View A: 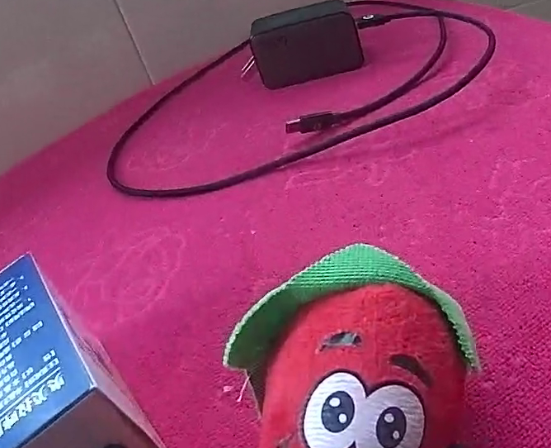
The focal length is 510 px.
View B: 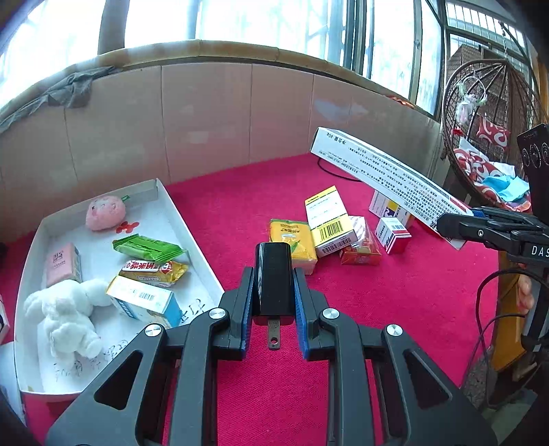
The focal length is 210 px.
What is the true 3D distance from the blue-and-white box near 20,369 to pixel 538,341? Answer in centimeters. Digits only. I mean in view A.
14.8
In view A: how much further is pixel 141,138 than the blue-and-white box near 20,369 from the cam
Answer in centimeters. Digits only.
22.0
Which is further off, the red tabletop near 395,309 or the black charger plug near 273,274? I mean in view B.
red tabletop
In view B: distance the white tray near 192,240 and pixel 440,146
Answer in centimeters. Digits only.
236.5
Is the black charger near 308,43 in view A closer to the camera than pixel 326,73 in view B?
Yes
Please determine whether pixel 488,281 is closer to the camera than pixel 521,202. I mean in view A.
Yes
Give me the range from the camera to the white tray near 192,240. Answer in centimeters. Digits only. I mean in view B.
21.4
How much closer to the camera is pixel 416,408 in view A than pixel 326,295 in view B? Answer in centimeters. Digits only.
12.4
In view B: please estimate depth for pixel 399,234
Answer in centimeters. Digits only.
25.9
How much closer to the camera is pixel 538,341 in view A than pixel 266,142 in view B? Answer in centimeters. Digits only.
37.1
